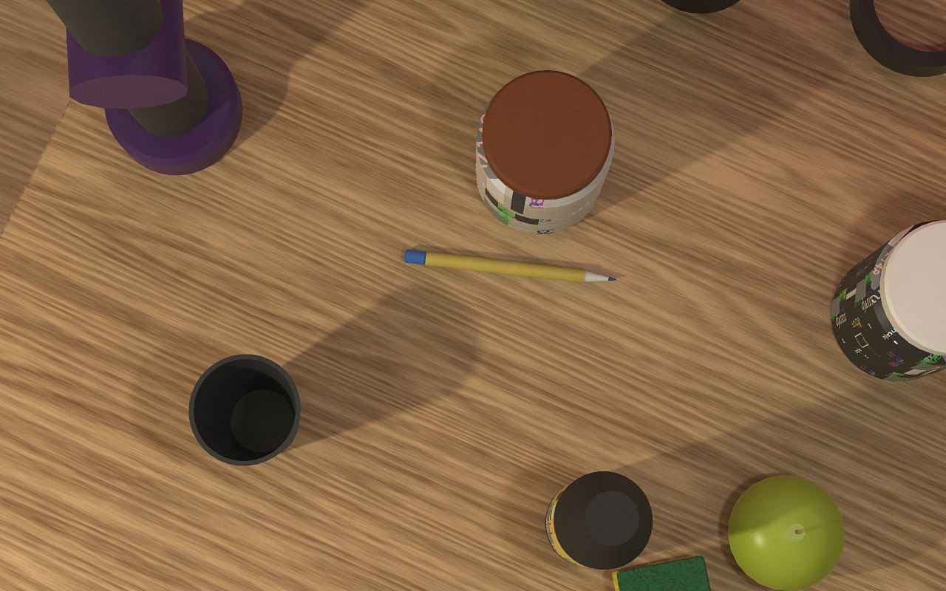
> Checking: how far is the spot at (63, 87) from my camera right now, in mm? Tell me briefly.
The camera depth at the spot at (63, 87) is 2018mm.
> How far apart, point to point, are the bottle @ (599, 521) and the cup @ (244, 410), in mm? Use a full sentence.
The Euclidean distance from the bottle @ (599, 521) to the cup @ (244, 410) measures 288mm.
> Depth to the bottle @ (599, 521), please. Report lengths in mm. Tell me briefly.
The bottle @ (599, 521) is at a depth of 905mm.
> If I'm looking through this camera, how far away is the spot at (703, 527), in mm? Use a full sentence.
Seen from the camera, the spot at (703, 527) lies at a depth of 1077mm.
> Estimate how far from the lens the jar @ (543, 151) is. Report lengths in mm. Tell me briefly.
The jar @ (543, 151) is at a depth of 1001mm.
